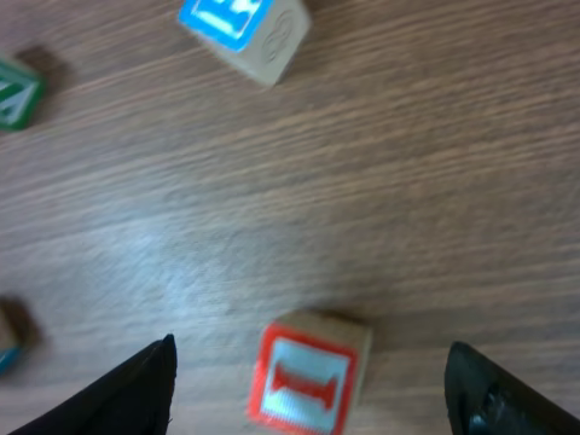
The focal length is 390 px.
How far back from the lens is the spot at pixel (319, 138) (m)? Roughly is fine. 0.15
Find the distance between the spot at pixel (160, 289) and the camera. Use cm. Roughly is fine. 17
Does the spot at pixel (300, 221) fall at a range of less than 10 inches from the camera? Yes.
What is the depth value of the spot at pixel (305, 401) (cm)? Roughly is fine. 11
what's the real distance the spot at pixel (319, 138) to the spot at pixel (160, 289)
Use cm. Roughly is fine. 9
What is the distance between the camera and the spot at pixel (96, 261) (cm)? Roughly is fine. 18
